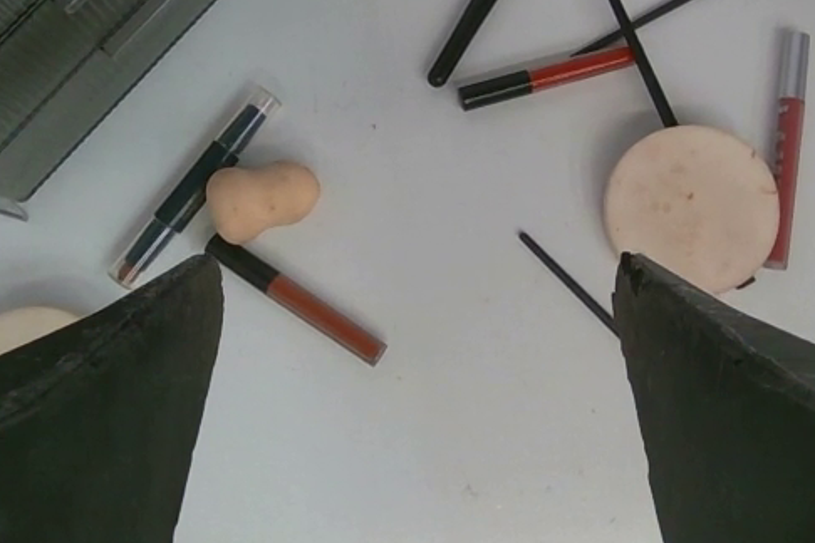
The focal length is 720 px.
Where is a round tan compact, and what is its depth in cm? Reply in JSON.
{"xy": [690, 200], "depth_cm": 36.5}
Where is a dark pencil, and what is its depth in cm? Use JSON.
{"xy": [552, 265], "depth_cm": 37.5}
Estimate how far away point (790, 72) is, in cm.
39.6
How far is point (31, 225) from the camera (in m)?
0.371
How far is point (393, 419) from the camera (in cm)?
35.8
